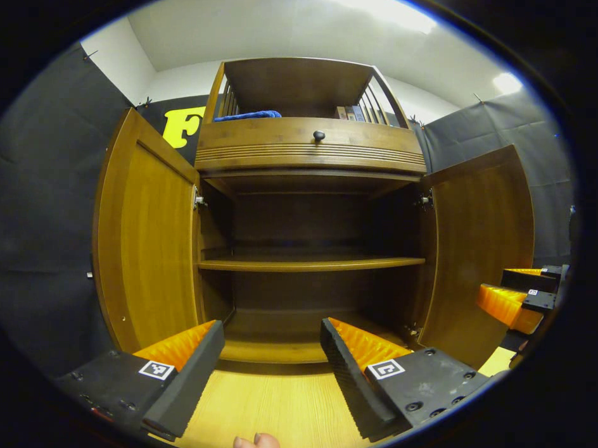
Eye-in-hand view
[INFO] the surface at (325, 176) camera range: 17.9 in
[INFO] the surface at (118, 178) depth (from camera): 5.5 in
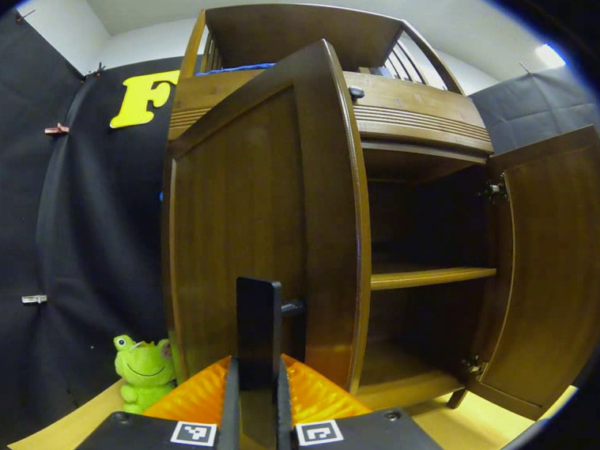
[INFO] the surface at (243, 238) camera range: 7.7 in
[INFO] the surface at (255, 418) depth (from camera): 3.7 in
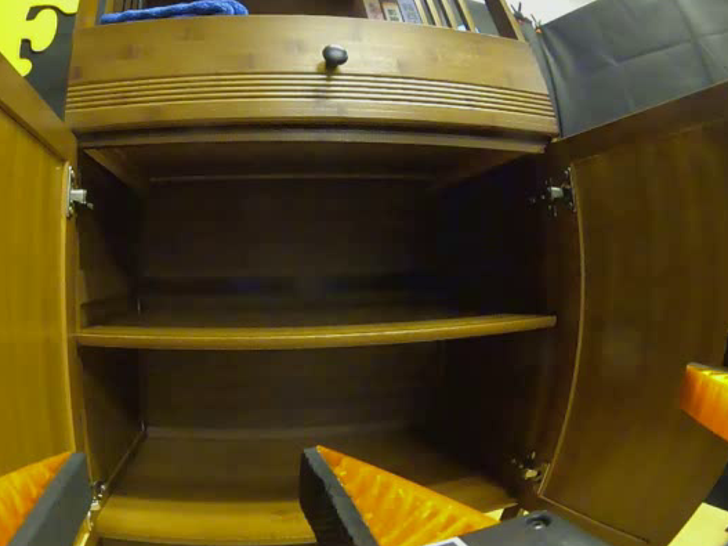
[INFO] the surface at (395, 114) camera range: 17.5 in
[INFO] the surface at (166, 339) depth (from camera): 15.0 in
